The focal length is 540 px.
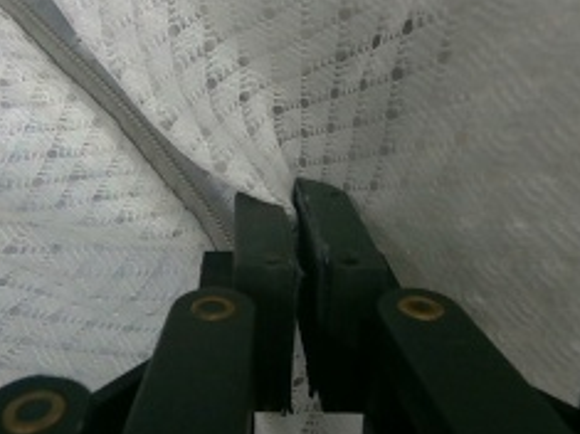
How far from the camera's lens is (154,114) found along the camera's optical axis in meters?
0.102

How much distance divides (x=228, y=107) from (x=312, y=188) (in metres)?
0.022

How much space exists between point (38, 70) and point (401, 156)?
73mm

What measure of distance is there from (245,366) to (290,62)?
0.056 meters

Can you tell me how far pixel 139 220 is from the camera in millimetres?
104

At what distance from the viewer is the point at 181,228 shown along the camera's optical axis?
105 mm

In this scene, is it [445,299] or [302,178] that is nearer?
[445,299]

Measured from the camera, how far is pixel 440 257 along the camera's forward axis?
0.099 metres

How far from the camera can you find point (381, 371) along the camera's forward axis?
0.236ft

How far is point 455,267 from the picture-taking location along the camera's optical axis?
9.8cm

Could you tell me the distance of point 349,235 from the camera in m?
0.085

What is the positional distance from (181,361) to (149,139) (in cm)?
6.1

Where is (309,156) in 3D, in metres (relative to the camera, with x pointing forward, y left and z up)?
(0.102, -0.003, 0.011)

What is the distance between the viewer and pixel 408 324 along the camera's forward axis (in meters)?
0.070

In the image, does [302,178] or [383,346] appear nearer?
[383,346]

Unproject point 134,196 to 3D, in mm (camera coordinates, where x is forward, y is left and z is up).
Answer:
(105, 31, 4)

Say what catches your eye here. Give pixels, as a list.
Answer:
- mesh (359, 82)

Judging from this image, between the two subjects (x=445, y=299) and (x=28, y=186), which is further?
(x=28, y=186)
